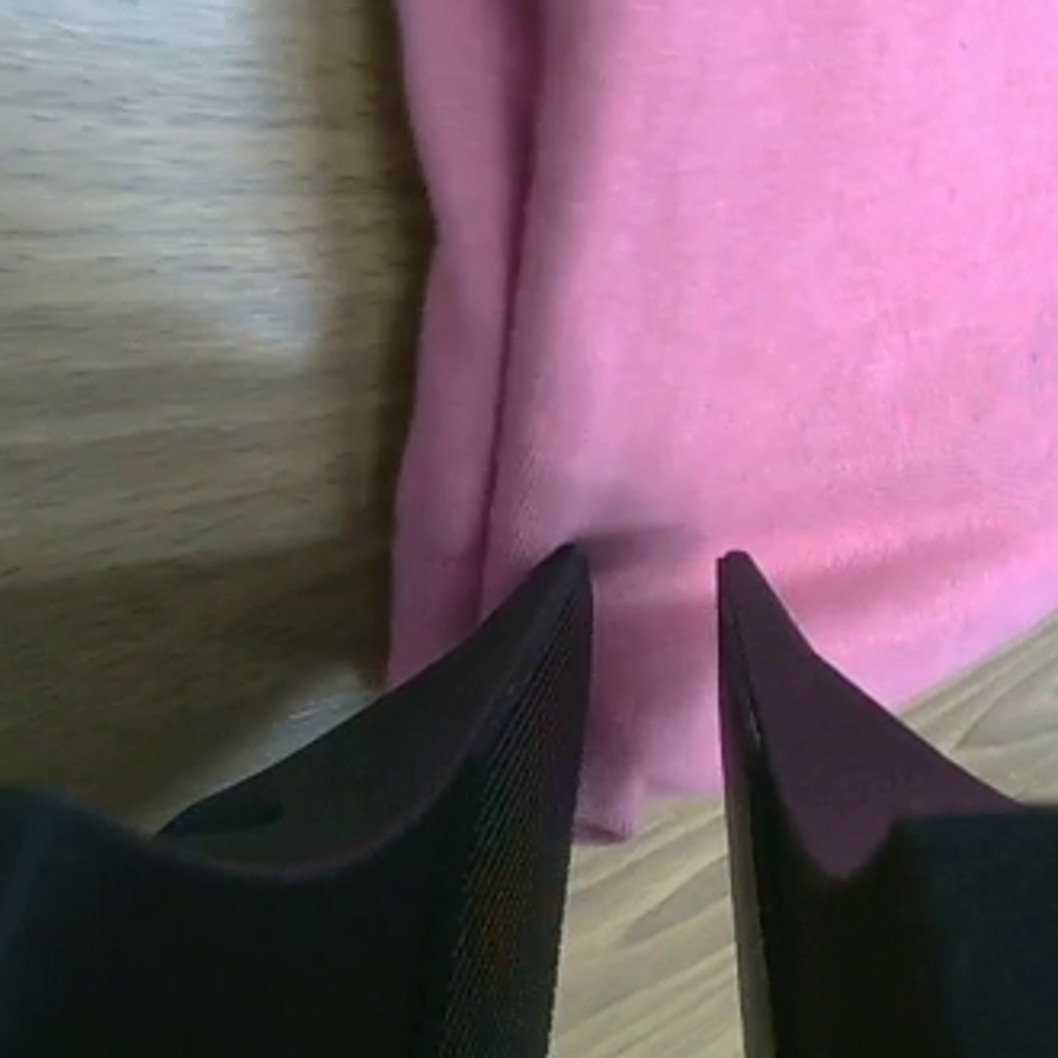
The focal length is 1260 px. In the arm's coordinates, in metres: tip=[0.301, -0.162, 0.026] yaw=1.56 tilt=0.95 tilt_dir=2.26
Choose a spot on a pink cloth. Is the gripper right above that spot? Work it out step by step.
Pink cloth: at (889, 1)
Spot straight below the gripper: (629, 551)
Gap right in the picture: about 0.042 m
Gap up in the picture: about 0.062 m
Picture right, in the arm's axes = (cos(yaw), sin(yaw)) = (cos(1.56), sin(1.56)) = (0.011, 1.000)
Picture up, in the arm's axes = (-sin(yaw), cos(yaw)) = (-1.000, 0.011)
Move = gap right * picture right + gap up * picture up = 0.042 * (0.011, 1.000) + 0.062 * (-1.000, 0.011) = (-0.062, 0.043) m
New position = tip + move = (0.301, -0.162) + (-0.062, 0.043) = (0.239, -0.119) m
Distance to move = sqrt((-0.062)^2 + 0.043^2) = 0.075 m
Lined up (within 0.02 m)? 0.075 >= 0.02, so no
